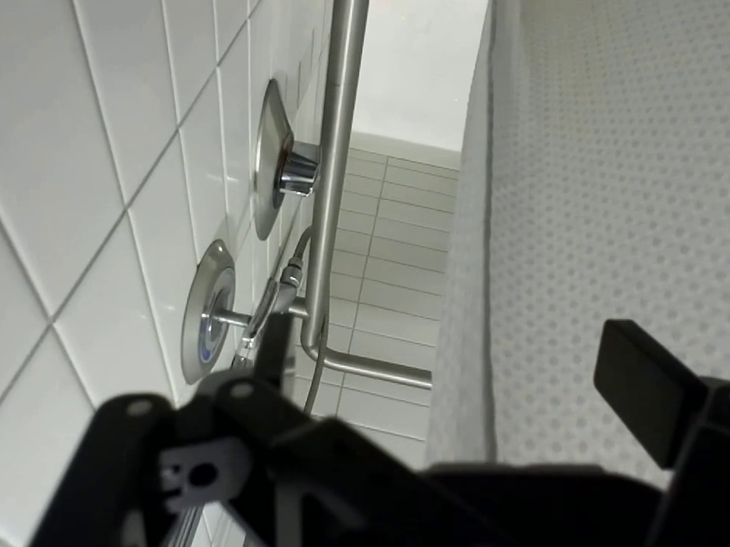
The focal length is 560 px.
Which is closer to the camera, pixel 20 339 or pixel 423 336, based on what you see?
pixel 20 339

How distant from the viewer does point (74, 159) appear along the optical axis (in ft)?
0.783

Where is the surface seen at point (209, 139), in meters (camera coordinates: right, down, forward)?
(-0.117, -0.101, 0.415)

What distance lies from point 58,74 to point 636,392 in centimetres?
22.9

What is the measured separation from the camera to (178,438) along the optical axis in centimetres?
10.5

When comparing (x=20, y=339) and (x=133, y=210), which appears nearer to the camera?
(x=20, y=339)

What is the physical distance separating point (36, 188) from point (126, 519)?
18.1cm

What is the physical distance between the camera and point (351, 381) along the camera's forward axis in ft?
4.112

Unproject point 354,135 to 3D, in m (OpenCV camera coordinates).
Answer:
(-0.033, -0.427, 1.724)

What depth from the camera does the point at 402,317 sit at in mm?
1338

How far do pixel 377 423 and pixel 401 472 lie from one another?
3.804 ft

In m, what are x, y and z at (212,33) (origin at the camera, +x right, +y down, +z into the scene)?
(-0.103, -0.162, 0.373)

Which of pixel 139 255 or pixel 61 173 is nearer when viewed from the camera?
pixel 61 173

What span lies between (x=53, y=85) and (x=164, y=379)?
0.277m

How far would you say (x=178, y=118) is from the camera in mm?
348

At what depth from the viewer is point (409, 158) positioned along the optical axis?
5.608 feet

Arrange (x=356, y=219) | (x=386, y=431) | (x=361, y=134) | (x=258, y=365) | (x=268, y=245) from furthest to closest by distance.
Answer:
(x=361, y=134)
(x=356, y=219)
(x=386, y=431)
(x=268, y=245)
(x=258, y=365)

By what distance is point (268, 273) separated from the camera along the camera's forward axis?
834 mm

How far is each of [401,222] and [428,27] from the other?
20.21 inches

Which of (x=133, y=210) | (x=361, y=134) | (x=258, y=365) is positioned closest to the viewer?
(x=258, y=365)

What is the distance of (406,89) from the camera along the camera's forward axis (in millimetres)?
1609

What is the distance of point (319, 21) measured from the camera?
2.493ft

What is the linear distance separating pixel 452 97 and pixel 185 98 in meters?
1.358
